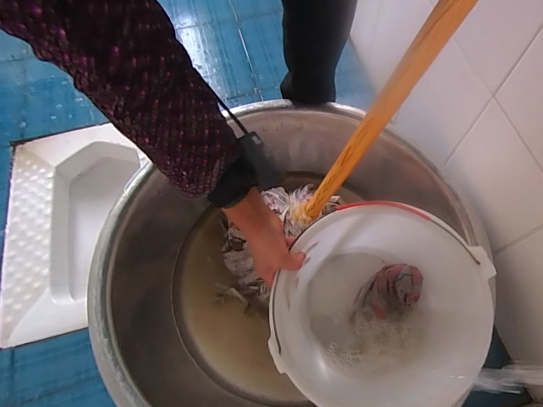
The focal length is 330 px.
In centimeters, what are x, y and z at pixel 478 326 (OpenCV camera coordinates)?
(28.1, 16.6, 40.4)

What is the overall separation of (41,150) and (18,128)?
9.5cm

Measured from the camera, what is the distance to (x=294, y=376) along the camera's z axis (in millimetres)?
402

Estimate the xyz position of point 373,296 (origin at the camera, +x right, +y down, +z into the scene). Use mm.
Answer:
(177, 162, 539)

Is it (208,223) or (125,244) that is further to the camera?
(208,223)

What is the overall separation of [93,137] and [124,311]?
1.710ft

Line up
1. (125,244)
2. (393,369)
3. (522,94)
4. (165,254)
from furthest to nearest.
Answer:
(165,254), (125,244), (393,369), (522,94)

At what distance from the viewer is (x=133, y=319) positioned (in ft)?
1.839

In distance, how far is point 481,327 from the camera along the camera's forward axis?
401 millimetres

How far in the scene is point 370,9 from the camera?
77.4 cm

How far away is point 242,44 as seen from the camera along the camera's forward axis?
3.267ft

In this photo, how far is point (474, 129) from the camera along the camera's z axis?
512 millimetres

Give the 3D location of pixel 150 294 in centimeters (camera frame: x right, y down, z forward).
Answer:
(-21.4, 16.8, 60.9)

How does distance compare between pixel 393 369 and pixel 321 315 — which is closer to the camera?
pixel 393 369

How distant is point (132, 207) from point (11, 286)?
36.4cm

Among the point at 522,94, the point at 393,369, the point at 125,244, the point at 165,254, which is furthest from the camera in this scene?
the point at 165,254

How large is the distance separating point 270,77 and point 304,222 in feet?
1.648

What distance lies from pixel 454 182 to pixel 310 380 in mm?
424

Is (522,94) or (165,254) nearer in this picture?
(522,94)

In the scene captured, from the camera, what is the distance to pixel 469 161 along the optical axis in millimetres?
535

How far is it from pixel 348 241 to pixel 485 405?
14.71 inches

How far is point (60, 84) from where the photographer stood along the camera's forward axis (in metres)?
0.965

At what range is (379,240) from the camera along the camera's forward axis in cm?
53.9
